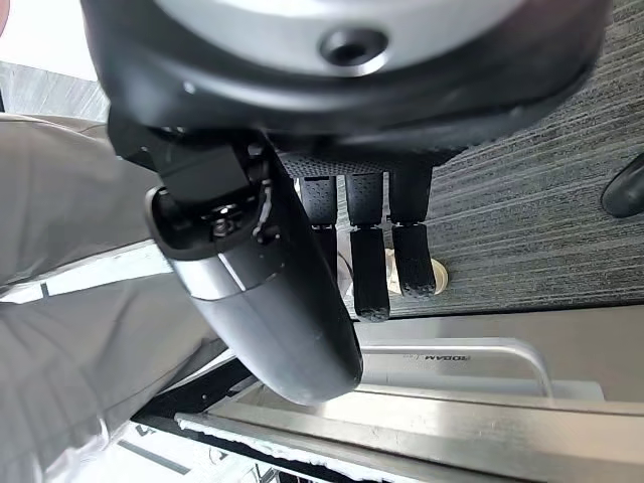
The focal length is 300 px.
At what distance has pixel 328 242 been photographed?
0.152 meters

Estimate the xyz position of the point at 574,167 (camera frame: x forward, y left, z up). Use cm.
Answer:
(53.4, -44.7, 15.4)

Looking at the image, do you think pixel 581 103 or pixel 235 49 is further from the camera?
pixel 581 103

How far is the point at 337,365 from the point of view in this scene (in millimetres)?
81

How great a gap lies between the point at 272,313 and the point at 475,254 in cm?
66.6

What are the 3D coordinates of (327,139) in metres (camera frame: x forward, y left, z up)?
(0.061, -0.001, 0.023)

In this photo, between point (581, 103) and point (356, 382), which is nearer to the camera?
point (356, 382)

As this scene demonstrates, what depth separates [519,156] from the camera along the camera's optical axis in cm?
57.4

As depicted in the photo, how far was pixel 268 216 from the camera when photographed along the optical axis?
0.196ft

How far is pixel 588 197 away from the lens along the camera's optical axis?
1.737 feet

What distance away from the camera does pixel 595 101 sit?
1.657ft

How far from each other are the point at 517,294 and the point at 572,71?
0.678 metres

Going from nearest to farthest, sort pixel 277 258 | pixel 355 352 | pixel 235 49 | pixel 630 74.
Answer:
pixel 235 49 → pixel 277 258 → pixel 355 352 → pixel 630 74

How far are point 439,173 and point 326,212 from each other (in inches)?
23.23

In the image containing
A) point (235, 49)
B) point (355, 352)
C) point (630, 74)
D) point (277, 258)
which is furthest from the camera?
point (630, 74)

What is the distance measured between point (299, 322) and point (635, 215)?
685 millimetres

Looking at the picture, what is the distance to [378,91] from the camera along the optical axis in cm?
4.9

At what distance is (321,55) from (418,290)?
0.362ft

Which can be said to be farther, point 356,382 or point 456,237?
point 456,237

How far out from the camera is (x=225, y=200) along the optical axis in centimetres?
6.1

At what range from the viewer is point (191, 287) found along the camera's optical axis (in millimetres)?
63

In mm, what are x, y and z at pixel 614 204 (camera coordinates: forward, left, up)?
(509, -497, 84)

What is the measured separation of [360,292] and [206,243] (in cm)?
9.1
